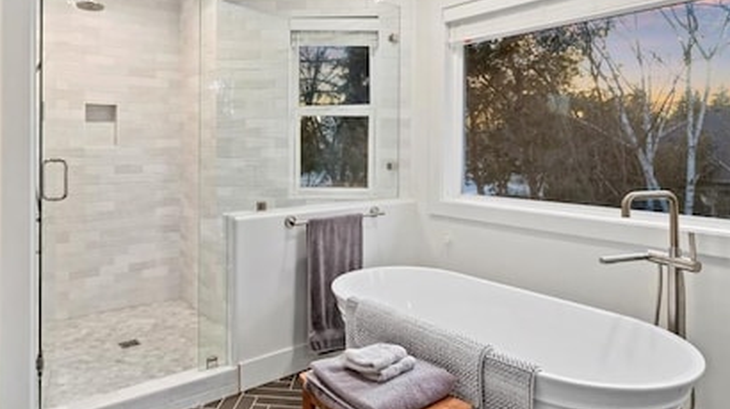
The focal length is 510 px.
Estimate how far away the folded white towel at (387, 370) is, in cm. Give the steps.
Edges: (368, 380), (416, 359)
Actual size: about 18.4 cm
Size in pixels = sqrt((416 - 368)^2 + (380 - 359)^2) = 52 px
Depth = focal length * actual size / size in pixels = 510 * 18.4 / 52 = 180.5 cm
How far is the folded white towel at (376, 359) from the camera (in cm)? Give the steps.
Edges: (343, 364), (407, 351)
Actual size: about 23.2 cm
Size in pixels = sqrt((407 - 343)^2 + (364 - 351)^2) = 65 px
Depth = focal length * actual size / size in pixels = 510 * 23.2 / 65 = 182.0 cm
